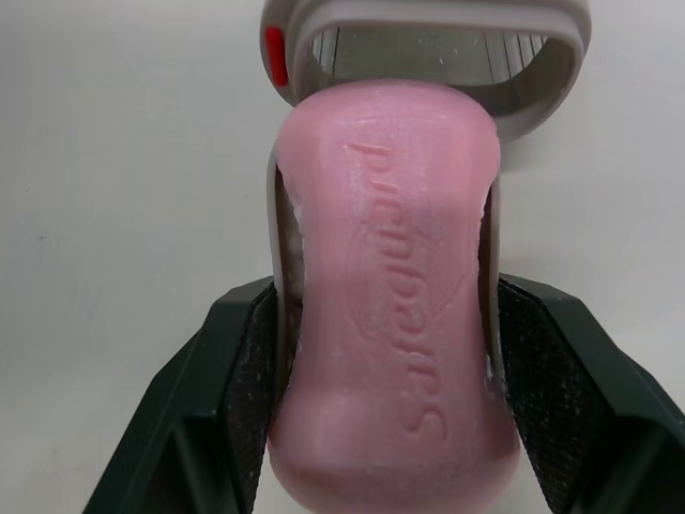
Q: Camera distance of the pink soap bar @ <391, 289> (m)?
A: Approximately 0.07m.
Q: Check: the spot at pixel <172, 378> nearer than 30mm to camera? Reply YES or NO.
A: NO.
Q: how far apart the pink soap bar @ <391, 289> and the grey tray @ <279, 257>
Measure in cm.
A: Approximately 3cm.
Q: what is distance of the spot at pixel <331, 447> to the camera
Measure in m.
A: Approximately 0.07m.
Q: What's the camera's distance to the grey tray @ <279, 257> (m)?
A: Approximately 0.09m.
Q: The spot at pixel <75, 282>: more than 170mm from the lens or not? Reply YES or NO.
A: NO.
